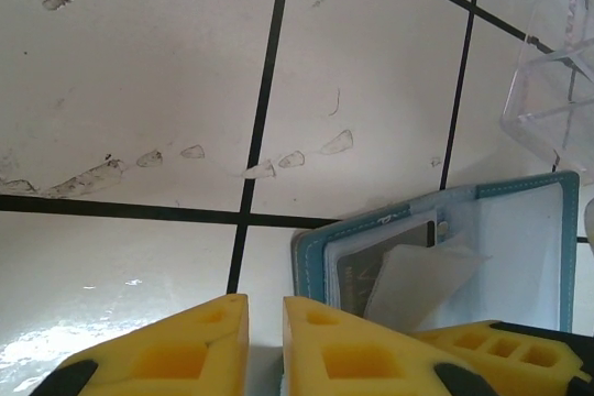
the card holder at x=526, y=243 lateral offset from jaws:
Right 5.2 inches.
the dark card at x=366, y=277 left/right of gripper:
Right.
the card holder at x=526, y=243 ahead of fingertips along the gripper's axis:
4.2 inches.
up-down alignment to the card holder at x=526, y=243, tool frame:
Down 2.5 inches.
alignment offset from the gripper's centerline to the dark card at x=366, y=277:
Right 1.5 inches, down 1.6 inches.
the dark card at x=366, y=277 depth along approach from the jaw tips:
2.3 inches.
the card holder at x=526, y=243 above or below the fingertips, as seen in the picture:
Above.
